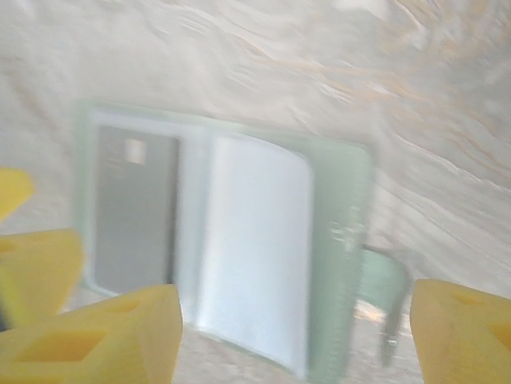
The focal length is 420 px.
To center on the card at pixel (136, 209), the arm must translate left.
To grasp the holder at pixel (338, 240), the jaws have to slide right.
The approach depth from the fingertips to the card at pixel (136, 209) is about 104 mm.
